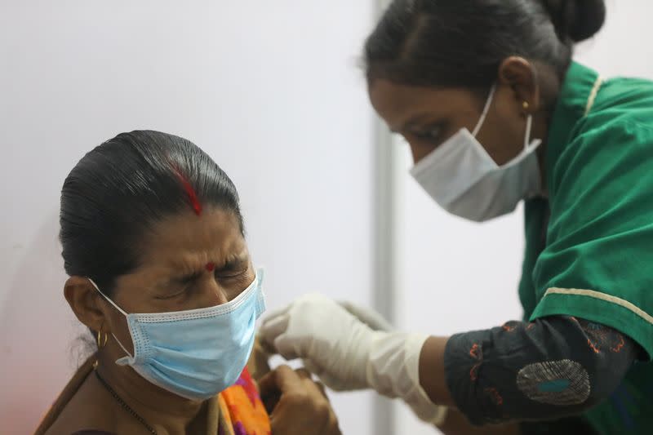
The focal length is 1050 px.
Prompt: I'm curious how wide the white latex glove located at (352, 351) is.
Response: 8.4 centimetres.

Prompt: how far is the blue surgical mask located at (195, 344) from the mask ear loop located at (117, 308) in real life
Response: 6.6 centimetres.

